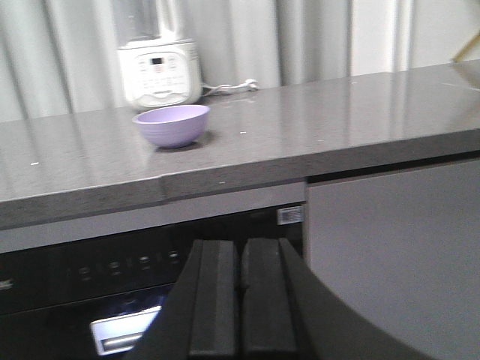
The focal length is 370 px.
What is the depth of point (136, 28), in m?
1.04
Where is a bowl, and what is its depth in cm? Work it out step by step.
Position in the image: (170, 127)
Opposite edges: (141, 132), (206, 121)
Size in the image = sqrt((206 - 141)^2 + (132 - 121)^2) = 66 px
Physical size: about 11.4 cm
Distance from the camera = focal length * physical size / size in the image = 370 * 11.4 / 66 = 63.9 cm
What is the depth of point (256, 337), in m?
0.07
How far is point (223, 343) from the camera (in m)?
0.07
